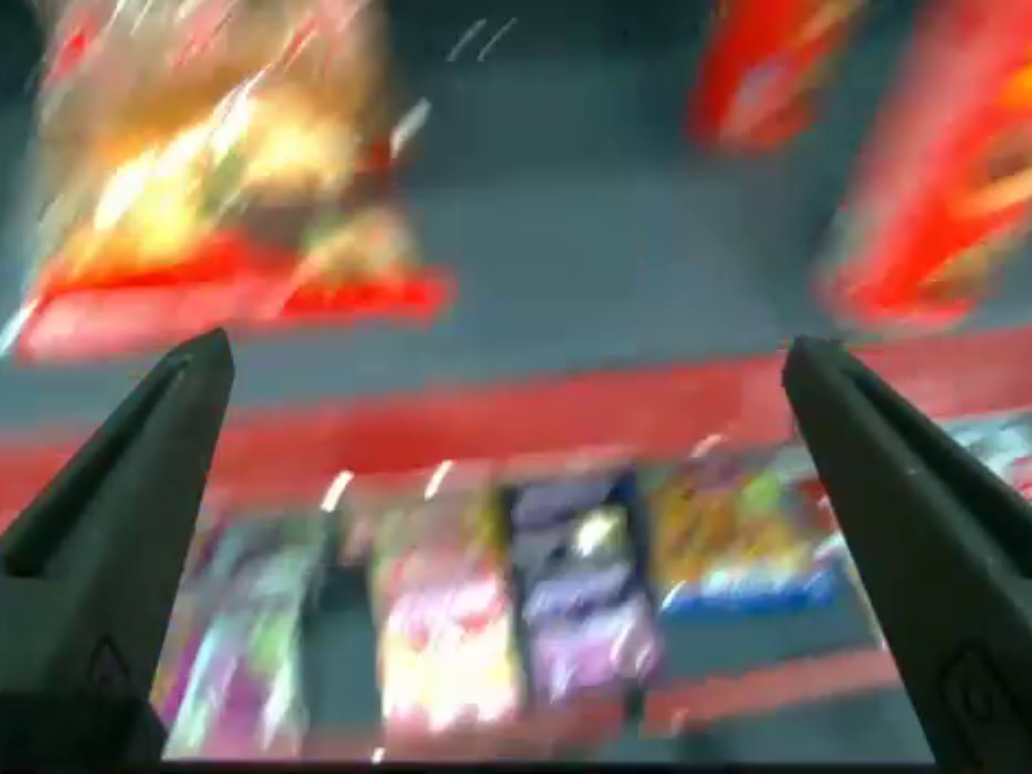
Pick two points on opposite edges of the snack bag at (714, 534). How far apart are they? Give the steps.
Physical span ≈ 14.9 cm
Edges: (653, 537), (807, 531)
Apparent span = √((807 − 653)² + (537 − 531)²) = 154 px
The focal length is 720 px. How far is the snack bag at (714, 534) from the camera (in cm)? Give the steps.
Depth = focal length × physical span / apparent span = 720 × 14.9 / 154 = 69.7 cm
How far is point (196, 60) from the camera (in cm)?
29.6
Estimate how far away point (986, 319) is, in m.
0.311
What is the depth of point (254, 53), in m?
0.293
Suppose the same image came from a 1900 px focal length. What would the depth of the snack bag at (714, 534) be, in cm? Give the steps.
Depth = focal length × physical span / apparent span = 1900 × 14.9 / 154 = 183.8 cm
